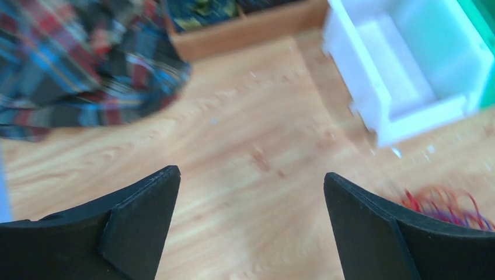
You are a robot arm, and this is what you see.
[request] Would the part of the plaid cloth near (95,71) survive a crop that discards the left half of the image?
[reply] No.
[request] If you counted objects on each side of the photo's vertical midline, which side's count, left or right, would include the white bin near (406,46)?
[reply] Right.
